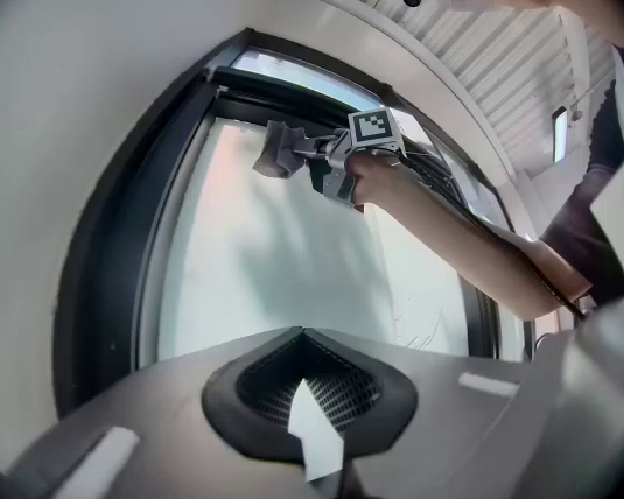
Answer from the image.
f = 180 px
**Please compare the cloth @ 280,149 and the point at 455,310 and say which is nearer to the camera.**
the cloth @ 280,149

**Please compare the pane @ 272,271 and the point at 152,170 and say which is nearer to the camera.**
the point at 152,170

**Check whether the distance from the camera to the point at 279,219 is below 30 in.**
yes

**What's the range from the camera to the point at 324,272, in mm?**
317 mm

